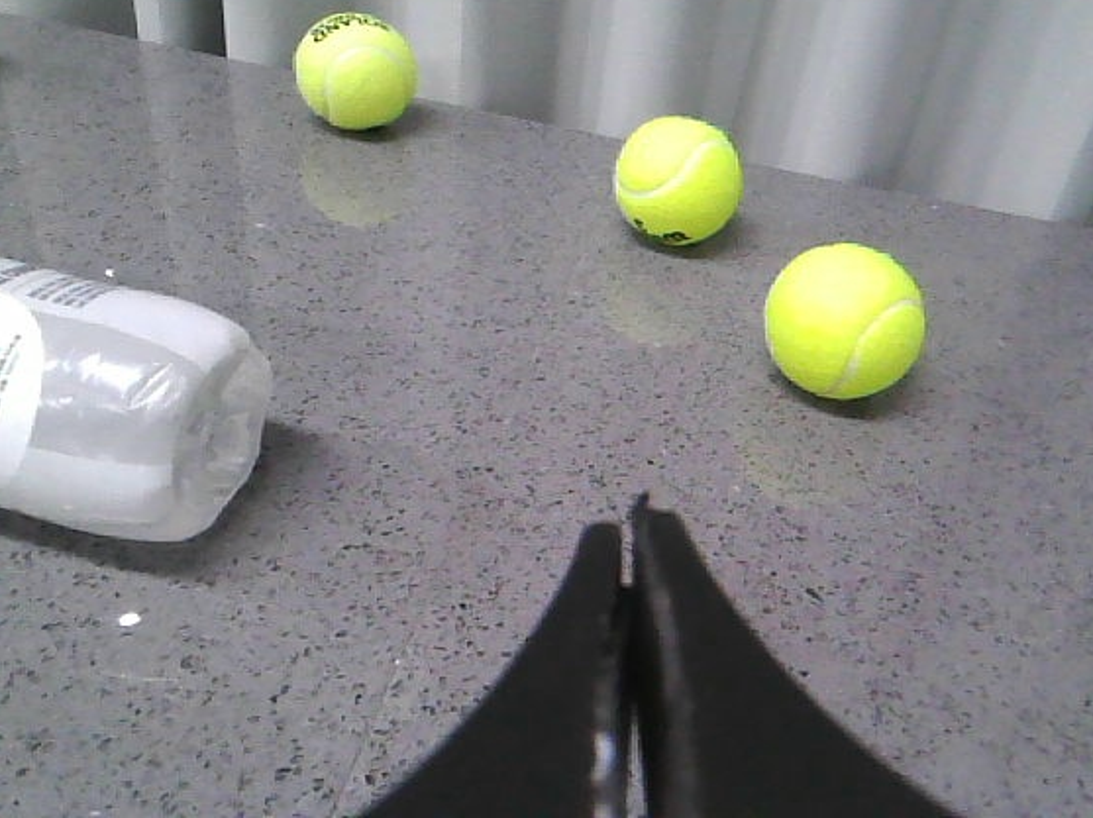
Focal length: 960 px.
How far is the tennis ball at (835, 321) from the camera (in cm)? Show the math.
Actual size ≈ 6.4 cm
Endpoints: (766, 321), (923, 321)
Size in pixels = 923 - 766 = 157 px
Distance from the camera = focal length × actual size / size in pixels = 960 × 6.4 / 157 = 39.1 cm
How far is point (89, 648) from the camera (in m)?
0.275
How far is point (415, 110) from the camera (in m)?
0.624
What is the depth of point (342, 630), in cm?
29.1
